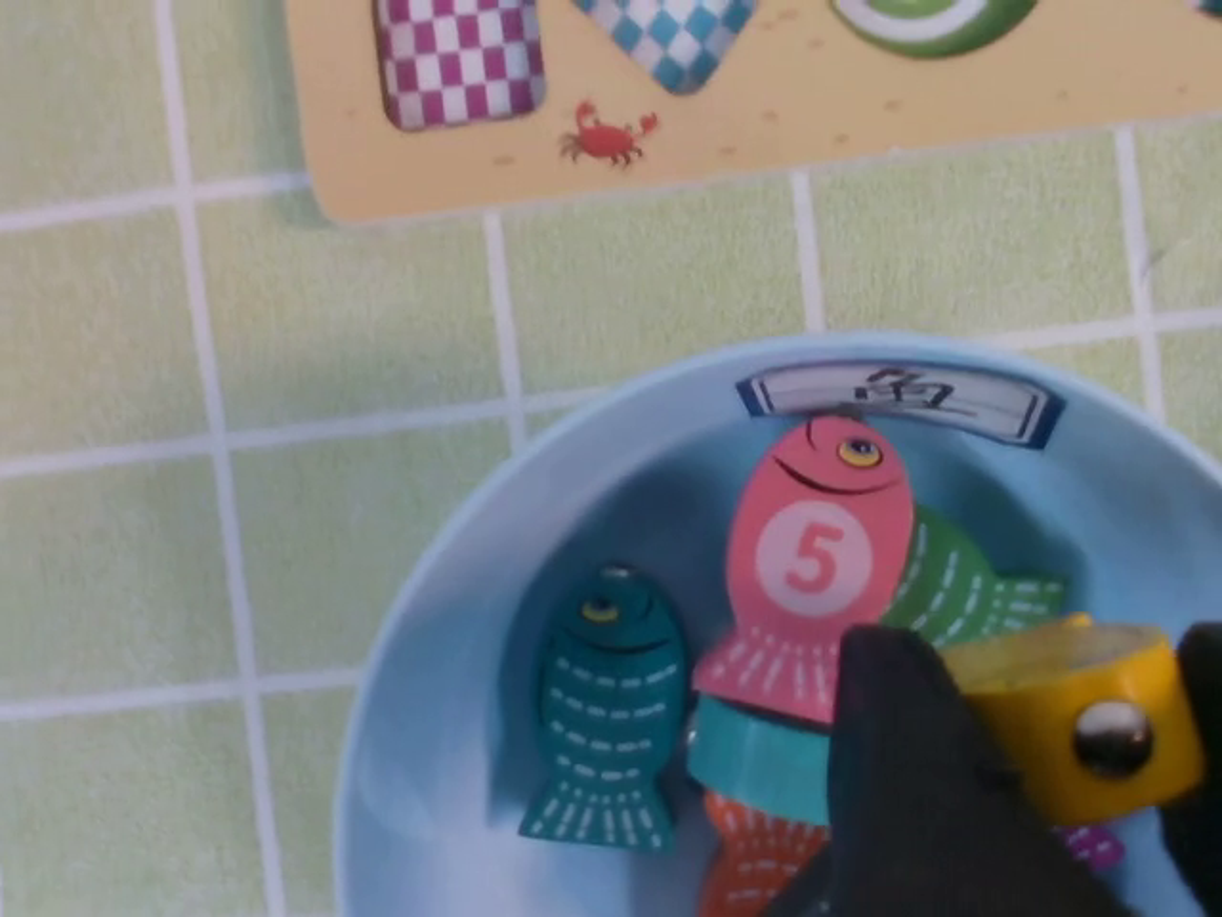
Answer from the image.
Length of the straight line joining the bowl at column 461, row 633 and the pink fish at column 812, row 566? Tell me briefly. Looks like 4.7 centimetres.
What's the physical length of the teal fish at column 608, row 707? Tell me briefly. I'd say 4.0 centimetres.
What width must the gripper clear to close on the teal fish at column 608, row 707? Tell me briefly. It's about 2.1 centimetres across.
